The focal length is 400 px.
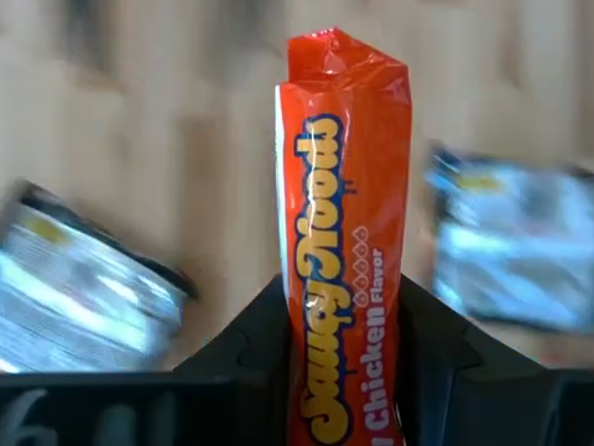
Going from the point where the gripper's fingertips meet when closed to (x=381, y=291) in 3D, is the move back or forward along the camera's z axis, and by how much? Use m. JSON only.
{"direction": "back", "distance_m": 0.036}

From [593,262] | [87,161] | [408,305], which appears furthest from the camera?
[87,161]

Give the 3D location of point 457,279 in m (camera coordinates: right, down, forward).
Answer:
(0.109, 0.038, 0.270)

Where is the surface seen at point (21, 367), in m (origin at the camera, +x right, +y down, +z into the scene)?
(-0.180, 0.095, 0.262)

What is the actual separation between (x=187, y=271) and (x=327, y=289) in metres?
0.244

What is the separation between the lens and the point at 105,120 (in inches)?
12.07

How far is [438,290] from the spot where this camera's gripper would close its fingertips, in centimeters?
18.9

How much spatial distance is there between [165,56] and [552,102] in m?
0.301

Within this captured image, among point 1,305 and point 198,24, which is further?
point 198,24

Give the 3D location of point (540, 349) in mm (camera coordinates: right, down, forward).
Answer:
(181, 94, 291)

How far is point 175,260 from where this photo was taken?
29.9 centimetres

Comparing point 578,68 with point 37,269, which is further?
point 578,68

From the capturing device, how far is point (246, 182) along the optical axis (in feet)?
0.992

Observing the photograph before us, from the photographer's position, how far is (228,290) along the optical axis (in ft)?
0.974

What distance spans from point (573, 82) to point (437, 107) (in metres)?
0.109

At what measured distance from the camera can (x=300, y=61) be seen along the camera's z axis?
0.266 feet

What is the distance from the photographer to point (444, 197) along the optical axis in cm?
27.9

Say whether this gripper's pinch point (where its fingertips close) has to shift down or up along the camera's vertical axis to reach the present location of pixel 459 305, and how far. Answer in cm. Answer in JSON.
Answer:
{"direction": "down", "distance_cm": 3.6}

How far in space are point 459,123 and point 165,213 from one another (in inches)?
9.20

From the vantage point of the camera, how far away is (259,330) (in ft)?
0.235

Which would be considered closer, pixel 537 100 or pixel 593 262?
pixel 593 262

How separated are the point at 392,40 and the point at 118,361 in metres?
0.303

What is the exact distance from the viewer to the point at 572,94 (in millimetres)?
305

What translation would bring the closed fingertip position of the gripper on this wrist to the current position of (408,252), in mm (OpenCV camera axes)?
(71, 2, 189)

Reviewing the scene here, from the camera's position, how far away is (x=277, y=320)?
2.97 inches

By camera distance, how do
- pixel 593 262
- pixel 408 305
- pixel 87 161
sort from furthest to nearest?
pixel 87 161 → pixel 593 262 → pixel 408 305

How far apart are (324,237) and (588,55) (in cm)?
35.1
